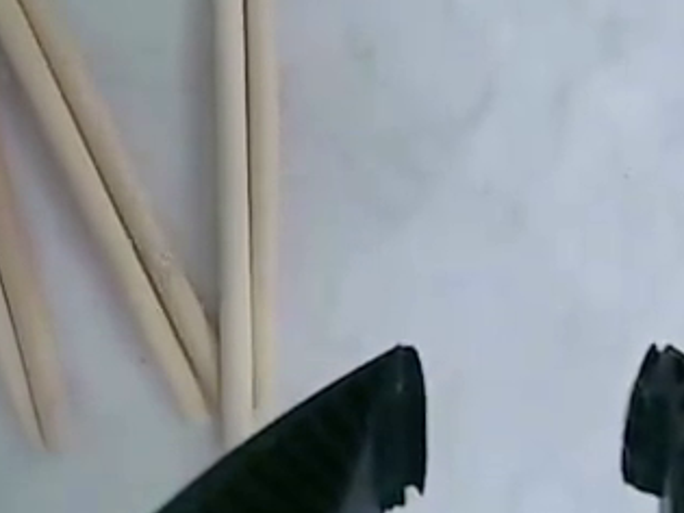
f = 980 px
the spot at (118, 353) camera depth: 194 mm
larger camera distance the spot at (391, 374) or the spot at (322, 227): The spot at (322, 227)
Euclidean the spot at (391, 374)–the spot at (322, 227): 73 mm
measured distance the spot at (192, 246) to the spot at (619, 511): 101 mm
